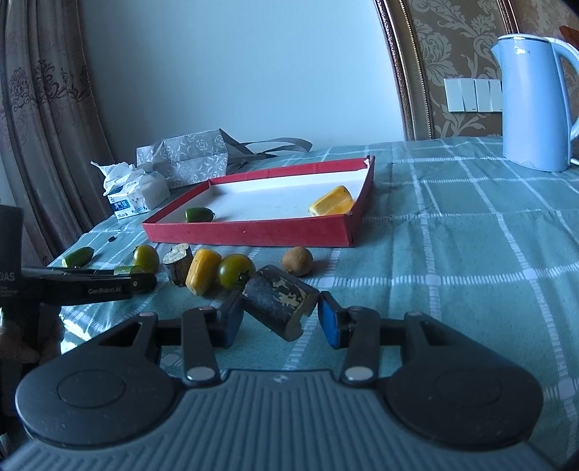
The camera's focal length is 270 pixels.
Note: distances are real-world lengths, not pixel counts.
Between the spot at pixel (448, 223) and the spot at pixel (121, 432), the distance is 29.7 centimeters.
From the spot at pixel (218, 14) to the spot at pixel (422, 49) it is 64.9 centimeters.
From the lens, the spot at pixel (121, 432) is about 3.3 centimeters away.
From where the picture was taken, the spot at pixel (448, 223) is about 24.2 centimeters away.
